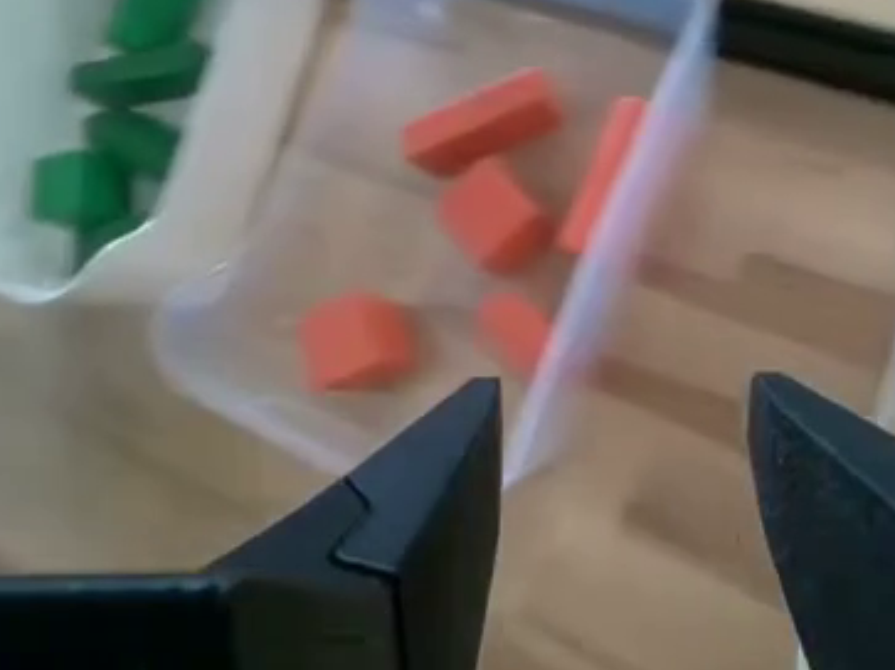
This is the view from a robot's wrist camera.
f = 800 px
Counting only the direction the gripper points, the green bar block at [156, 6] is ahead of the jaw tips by 31.3 cm.
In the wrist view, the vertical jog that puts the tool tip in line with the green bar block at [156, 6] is 4.1 cm up.
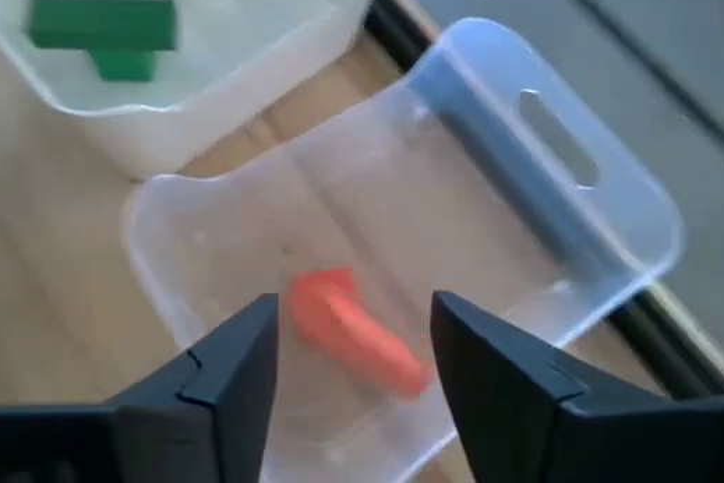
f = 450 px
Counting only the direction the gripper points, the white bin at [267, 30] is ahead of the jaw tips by 23.7 cm.
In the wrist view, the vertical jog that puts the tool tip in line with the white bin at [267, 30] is 7.7 cm up.
